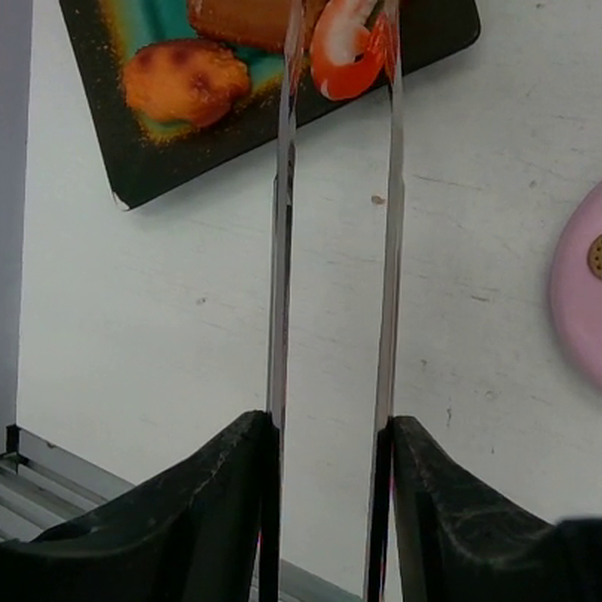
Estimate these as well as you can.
Question: Sighting down the gripper, is the shrimp at pixel <347, 52> within 1 centimeter of that line?
Options: No | Yes
Answer: No

Question: Give the depth of the shrimp at pixel <347, 52> relative to the camera.
Options: 23.7 centimeters | 13.5 centimeters
Answer: 23.7 centimeters

